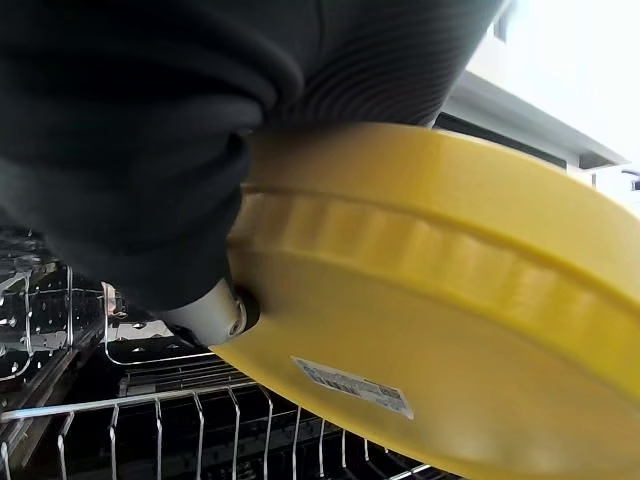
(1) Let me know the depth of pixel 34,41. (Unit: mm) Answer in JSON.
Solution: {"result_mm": 39}
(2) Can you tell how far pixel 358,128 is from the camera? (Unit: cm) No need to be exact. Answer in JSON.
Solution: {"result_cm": 8}
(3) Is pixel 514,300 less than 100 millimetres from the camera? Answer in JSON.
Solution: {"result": true}
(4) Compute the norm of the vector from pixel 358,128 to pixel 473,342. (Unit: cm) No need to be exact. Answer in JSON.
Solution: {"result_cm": 6}
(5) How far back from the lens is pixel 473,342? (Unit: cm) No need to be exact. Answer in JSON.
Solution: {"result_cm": 9}
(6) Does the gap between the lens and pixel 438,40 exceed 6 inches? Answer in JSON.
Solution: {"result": false}
